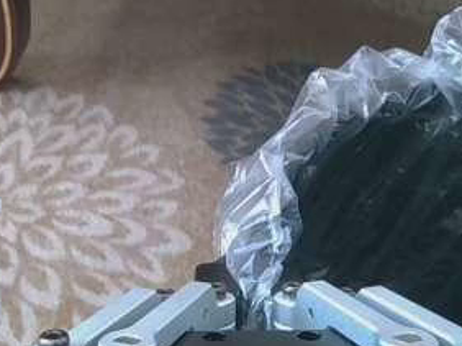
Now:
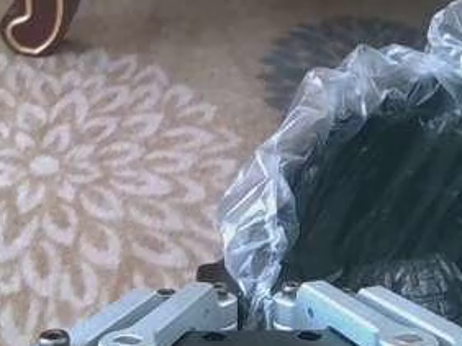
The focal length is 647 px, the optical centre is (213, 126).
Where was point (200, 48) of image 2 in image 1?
[147, 89]
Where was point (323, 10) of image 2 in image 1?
[267, 55]
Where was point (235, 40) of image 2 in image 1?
[181, 82]
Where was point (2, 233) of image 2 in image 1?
out of view
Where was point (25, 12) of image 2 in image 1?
out of view
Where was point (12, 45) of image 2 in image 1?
out of view
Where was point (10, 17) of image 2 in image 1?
out of view
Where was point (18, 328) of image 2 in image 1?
out of view
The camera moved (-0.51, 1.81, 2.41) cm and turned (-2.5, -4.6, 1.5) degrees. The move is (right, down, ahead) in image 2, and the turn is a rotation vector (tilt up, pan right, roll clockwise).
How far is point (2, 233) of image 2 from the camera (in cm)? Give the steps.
In image 1: out of view, so can't triangulate
Depth ≈ 64.4 cm
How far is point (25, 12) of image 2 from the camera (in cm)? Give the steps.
In image 1: out of view, so can't triangulate
Depth ≈ 81.5 cm
